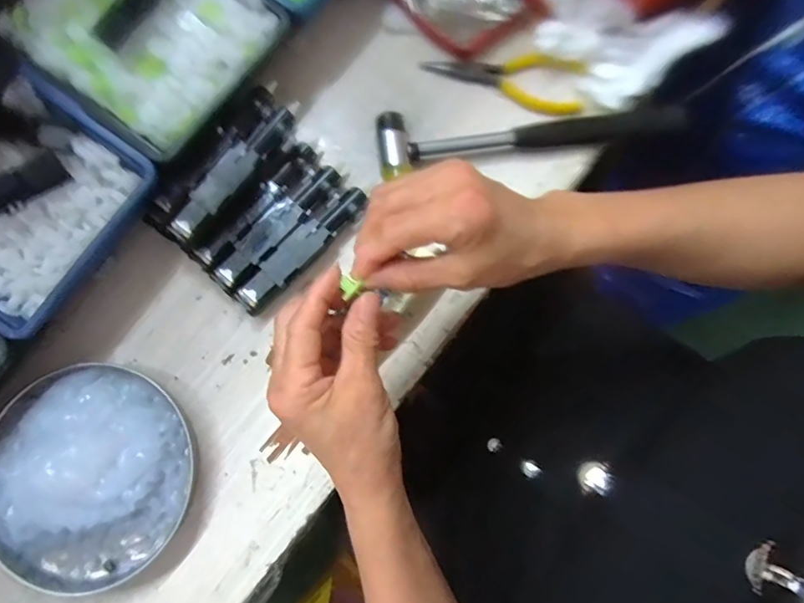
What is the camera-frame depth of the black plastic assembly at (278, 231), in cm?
38.6
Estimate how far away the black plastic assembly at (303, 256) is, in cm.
38.1
